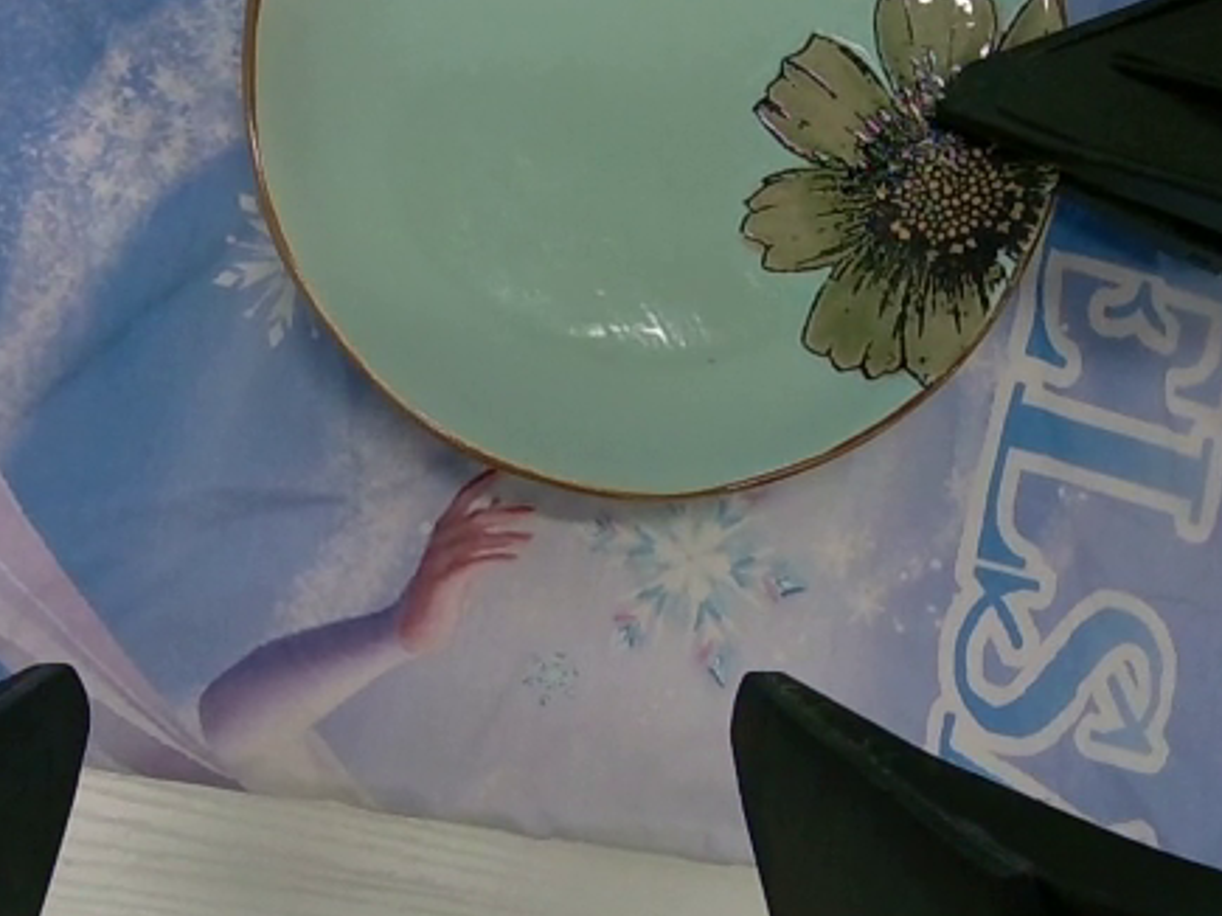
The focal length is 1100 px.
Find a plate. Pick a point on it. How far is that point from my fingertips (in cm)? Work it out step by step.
Where the fingertips would meet: at (409, 689), depth ≈ 14.9 cm
Plate: at (613, 189), depth ≈ 29.0 cm
Ahead = object depth − fingertip depth = 29.0 − 14.9 = 14.1 cm
Right of the fingertips ≈ 4.9 cm
Down from the fingertips ≈ -11.6 cm
Total distance = √(ahead² + right² + down²) = √(14.1² + 4.9² + (-11.6)²) = 18.9 cm
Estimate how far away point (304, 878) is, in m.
0.30
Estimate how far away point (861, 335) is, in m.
0.28
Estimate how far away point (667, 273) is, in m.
0.29
